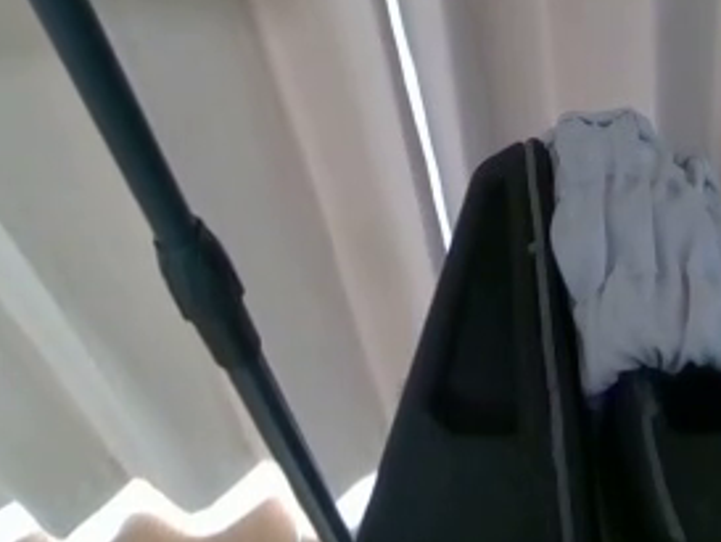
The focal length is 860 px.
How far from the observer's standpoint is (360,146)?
0.685 metres

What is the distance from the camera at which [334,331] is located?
0.886m

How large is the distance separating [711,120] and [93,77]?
52.8 cm

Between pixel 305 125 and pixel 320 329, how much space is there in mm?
258

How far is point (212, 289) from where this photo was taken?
1.151 feet

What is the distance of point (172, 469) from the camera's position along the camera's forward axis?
1.030m

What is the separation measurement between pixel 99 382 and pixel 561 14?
1.983 ft

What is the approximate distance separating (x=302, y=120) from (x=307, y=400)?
373 mm

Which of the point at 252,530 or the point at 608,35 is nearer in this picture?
the point at 608,35

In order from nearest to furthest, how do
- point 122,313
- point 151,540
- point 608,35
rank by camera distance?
point 608,35, point 122,313, point 151,540

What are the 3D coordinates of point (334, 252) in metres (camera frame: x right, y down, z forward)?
(-0.020, -0.018, 0.808)

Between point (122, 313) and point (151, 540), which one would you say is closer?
point (122, 313)

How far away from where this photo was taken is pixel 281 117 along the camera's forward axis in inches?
26.75

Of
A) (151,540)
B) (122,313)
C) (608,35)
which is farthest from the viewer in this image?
(151,540)

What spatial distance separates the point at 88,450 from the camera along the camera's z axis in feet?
3.340

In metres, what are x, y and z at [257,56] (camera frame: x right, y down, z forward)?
(-0.073, -0.158, 0.635)

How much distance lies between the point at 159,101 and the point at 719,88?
428mm

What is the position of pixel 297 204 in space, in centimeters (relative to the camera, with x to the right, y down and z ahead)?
(-5.1, -5.8, 75.2)

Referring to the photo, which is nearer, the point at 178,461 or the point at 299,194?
the point at 299,194

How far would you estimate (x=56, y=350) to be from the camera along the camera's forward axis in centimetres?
88.4

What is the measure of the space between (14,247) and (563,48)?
1.616 feet

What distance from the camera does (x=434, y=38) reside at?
0.595m

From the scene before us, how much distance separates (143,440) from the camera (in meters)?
0.993
